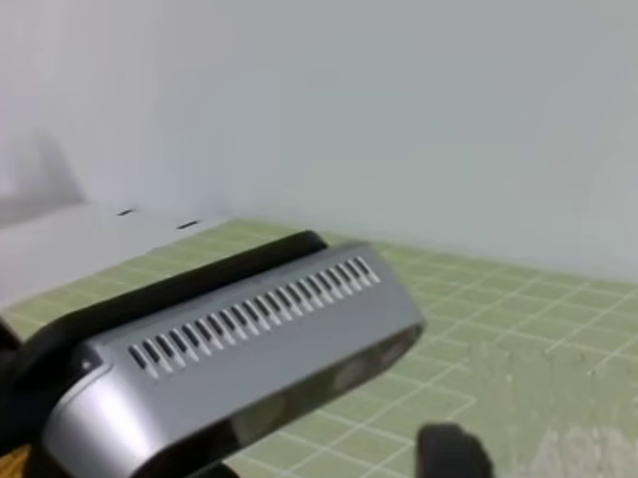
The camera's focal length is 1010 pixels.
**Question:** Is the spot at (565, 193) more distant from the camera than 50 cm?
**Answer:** Yes

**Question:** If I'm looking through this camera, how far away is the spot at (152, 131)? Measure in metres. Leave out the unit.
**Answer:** 1.268

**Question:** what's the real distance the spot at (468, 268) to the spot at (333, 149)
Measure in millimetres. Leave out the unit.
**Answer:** 205

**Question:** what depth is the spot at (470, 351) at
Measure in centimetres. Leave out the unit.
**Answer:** 75.5

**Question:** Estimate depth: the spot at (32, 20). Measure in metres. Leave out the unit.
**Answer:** 1.352

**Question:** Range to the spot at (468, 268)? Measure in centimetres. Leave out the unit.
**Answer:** 98.9

